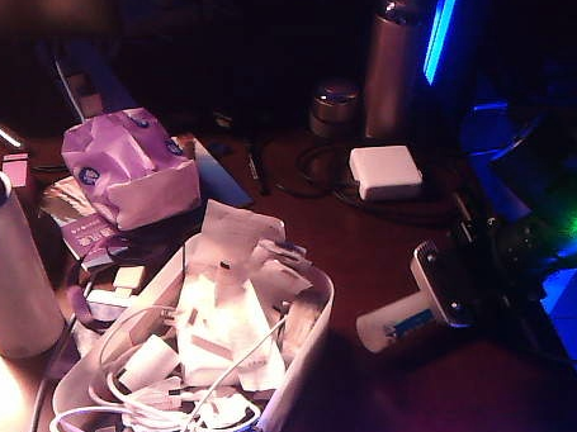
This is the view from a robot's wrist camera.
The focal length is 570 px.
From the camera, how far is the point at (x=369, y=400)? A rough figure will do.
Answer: The depth is 53 cm.
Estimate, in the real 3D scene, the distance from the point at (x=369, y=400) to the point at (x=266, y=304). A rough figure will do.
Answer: Around 13 cm.
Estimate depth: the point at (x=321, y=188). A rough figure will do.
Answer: Estimated at 74 cm.
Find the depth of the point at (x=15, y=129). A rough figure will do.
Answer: I'd estimate 80 cm.
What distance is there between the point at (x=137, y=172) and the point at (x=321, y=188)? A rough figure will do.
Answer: It's about 23 cm.
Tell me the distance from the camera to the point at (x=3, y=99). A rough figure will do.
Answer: The camera is 83 cm from the point at (x=3, y=99).
